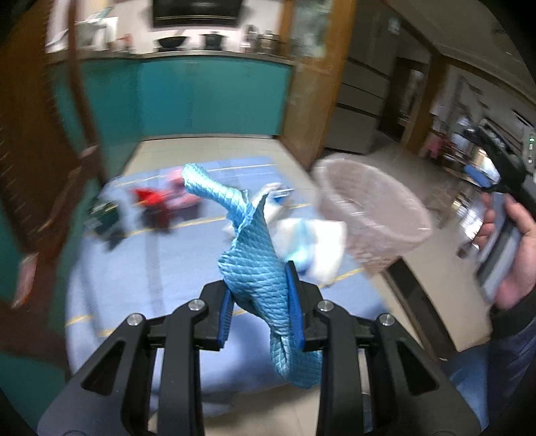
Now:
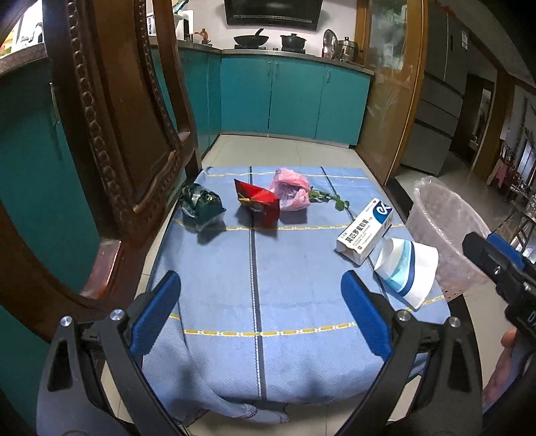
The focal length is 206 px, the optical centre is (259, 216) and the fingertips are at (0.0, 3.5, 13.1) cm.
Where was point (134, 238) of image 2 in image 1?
[47, 253]
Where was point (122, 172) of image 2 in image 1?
[30, 196]
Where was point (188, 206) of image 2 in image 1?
[92, 218]
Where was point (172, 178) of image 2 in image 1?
[77, 194]
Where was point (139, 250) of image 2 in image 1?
[52, 263]
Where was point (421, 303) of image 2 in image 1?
[334, 278]
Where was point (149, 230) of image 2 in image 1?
[59, 244]
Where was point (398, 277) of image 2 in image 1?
[297, 257]
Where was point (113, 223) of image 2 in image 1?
[25, 243]
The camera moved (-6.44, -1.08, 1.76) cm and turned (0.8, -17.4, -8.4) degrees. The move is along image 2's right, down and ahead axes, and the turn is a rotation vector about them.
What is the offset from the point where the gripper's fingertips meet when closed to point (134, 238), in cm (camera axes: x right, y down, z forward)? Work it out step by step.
Same point in image 1: (47, 253)
Lens distortion: too large to triangulate
Estimated depth ≈ 16.8 cm
Right of the camera ≈ -11.8 cm
Down from the camera ≈ 2.1 cm
Offset = (right, down, depth) − fingertips = (-11.8, 2.1, 16.8) − (0.0, 3.5, 13.1) = (-11.8, -1.4, 3.7) cm
Between the fingers? no
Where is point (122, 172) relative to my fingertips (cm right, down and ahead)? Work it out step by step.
Same point in image 1: (30, 196)
Lens distortion: too large to triangulate
Estimated depth ≈ 15.8 cm
Right of the camera ≈ -12.8 cm
Down from the camera ≈ -4.1 cm
Offset = (right, down, depth) − fingertips = (-12.8, -4.1, 15.8) − (0.0, 3.5, 13.1) = (-12.8, -7.6, 2.7) cm
Between the fingers? no
